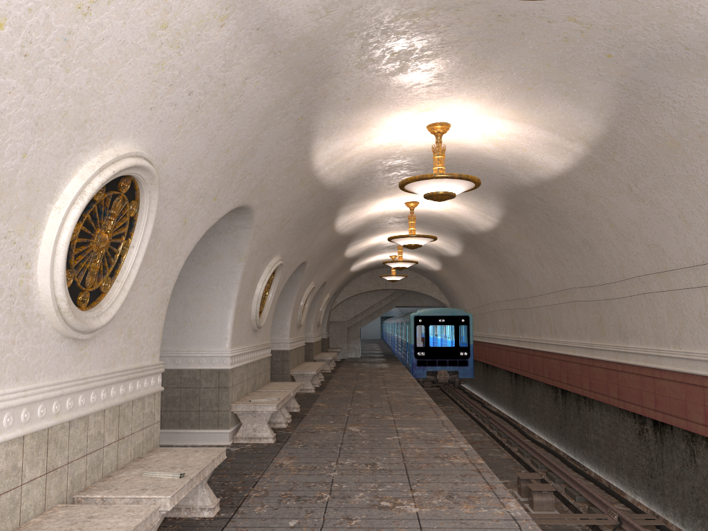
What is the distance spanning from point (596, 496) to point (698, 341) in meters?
2.81

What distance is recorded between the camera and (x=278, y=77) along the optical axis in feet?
15.7

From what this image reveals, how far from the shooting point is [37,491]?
3389mm

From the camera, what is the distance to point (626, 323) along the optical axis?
8840 mm

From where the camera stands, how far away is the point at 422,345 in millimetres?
21099

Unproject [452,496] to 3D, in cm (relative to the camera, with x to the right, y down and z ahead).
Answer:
(89, 209, 553)

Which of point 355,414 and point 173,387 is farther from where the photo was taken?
point 355,414

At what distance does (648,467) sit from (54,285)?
26.7 ft

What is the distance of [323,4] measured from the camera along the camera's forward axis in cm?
417

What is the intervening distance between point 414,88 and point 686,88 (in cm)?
249

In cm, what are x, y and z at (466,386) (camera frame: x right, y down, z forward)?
(448, 484, 2444)

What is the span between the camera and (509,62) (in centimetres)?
574

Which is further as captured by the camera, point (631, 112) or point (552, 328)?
point (552, 328)

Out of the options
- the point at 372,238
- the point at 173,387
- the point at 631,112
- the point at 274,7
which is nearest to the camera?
the point at 274,7

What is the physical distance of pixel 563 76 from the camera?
5.76 metres

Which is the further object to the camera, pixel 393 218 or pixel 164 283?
pixel 393 218

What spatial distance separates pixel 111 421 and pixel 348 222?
872 centimetres

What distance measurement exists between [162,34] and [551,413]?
11.9 meters

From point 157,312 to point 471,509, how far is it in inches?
123

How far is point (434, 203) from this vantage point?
12.4 metres

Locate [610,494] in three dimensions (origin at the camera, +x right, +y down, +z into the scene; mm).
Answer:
(3852, 3447, 9220)

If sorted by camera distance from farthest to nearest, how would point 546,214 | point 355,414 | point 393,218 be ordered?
point 393,218
point 355,414
point 546,214

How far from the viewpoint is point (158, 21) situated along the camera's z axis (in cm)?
320
